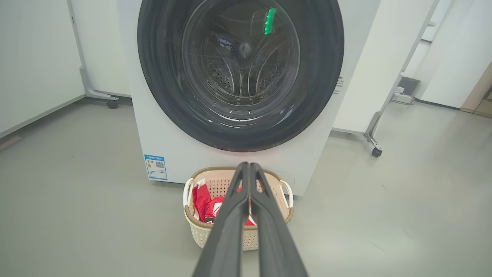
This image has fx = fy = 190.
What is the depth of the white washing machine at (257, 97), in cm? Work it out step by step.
Real size ≈ 60.8 cm
Endpoints: (132, 97), (342, 97)
Apparent size = 342 - 132 = 210 px
Distance = focal length * real size / apparent size = 190 * 60.8 / 210 = 55.0 cm
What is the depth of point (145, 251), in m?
0.47
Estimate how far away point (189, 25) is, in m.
0.46
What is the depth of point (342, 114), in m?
1.19
